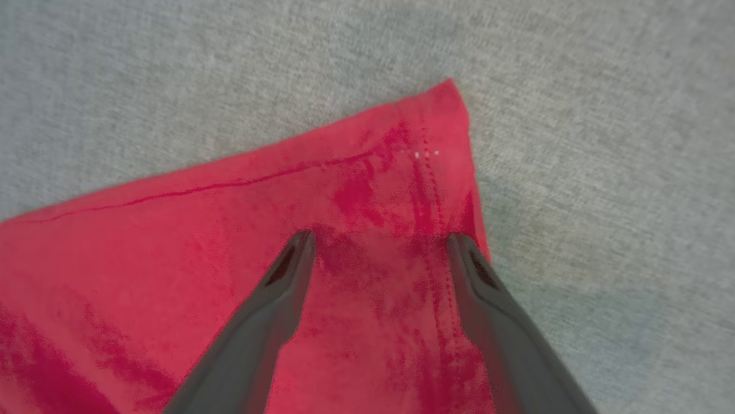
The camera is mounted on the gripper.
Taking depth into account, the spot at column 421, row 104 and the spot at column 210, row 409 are 8 centimetres apart.
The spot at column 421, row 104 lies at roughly 9 centimetres from the camera.
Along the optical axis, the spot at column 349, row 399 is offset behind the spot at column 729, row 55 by 4 centimetres.
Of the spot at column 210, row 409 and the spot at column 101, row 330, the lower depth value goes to the spot at column 210, row 409.
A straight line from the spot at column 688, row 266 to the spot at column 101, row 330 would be 20 centimetres long.
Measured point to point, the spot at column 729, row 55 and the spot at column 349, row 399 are 16 centimetres apart.
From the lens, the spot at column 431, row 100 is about 9 centimetres away.
